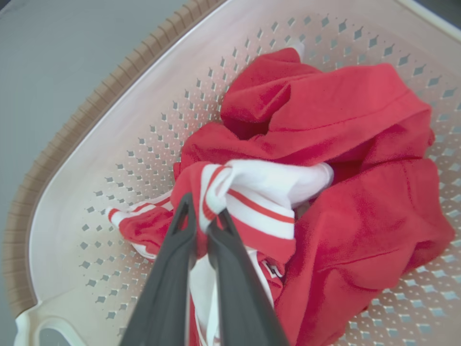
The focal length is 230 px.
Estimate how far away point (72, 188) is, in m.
0.169
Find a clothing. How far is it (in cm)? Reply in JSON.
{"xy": [342, 118], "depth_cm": 13.5}
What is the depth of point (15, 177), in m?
0.340
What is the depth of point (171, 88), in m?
0.182
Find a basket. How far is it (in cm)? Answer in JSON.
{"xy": [75, 270], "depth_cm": 16.5}
